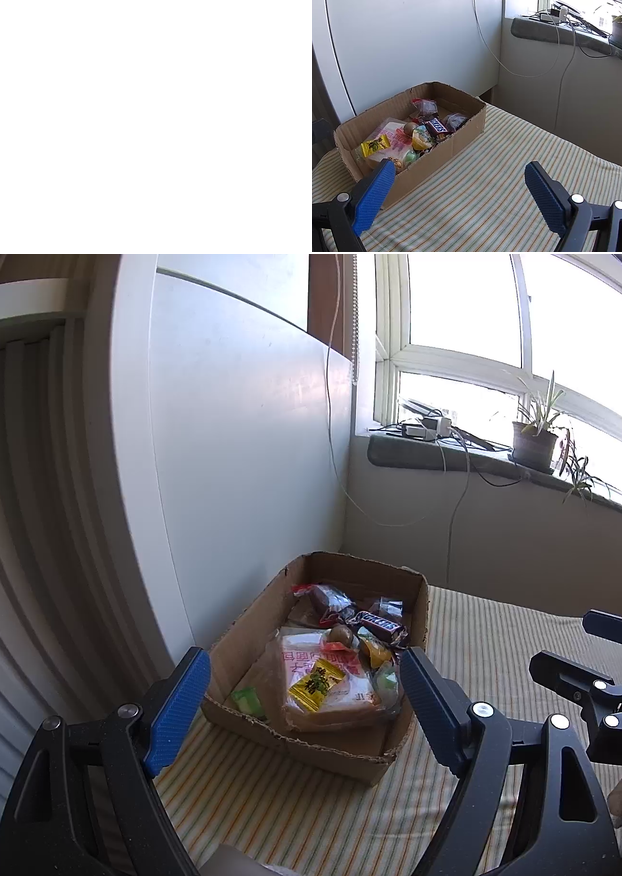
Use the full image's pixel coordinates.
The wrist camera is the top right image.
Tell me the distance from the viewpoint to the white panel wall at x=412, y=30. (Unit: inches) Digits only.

13.5

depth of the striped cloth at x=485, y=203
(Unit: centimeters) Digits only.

23.4

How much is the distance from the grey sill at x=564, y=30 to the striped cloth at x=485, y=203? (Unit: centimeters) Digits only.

59.1

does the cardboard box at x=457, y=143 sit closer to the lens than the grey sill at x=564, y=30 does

yes

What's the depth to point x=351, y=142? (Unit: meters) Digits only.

0.285

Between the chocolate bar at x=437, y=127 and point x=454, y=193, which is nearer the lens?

point x=454, y=193

